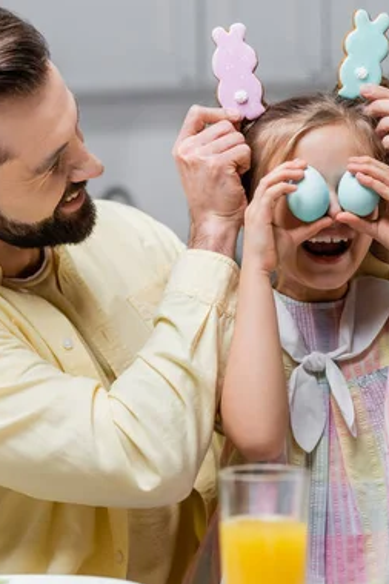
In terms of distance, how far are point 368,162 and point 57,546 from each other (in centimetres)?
59

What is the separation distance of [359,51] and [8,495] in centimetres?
68

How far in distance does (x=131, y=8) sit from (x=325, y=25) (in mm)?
520

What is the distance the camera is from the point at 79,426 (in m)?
1.41

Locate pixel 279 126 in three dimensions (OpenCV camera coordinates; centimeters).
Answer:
(10, -20, 160)

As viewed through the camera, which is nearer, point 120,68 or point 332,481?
point 332,481

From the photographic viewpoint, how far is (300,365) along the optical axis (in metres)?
1.61

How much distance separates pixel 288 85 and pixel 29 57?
1815 millimetres

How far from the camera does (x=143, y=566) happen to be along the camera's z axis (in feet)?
5.43

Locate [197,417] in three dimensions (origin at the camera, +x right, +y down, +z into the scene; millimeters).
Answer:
(3, 140, 1446)

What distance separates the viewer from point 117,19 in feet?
11.2

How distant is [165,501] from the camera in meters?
1.44

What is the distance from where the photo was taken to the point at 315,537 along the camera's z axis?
5.04ft

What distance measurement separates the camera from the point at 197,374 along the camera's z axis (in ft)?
4.75

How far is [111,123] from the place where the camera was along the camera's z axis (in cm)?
341

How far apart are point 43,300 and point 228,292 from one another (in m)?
0.26

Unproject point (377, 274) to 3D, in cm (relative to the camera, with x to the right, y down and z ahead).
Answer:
(25, -2, 175)

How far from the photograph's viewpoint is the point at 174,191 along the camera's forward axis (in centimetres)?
339

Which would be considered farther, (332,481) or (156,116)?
(156,116)

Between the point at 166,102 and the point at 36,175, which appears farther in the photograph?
the point at 166,102

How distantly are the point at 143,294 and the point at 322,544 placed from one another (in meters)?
0.43
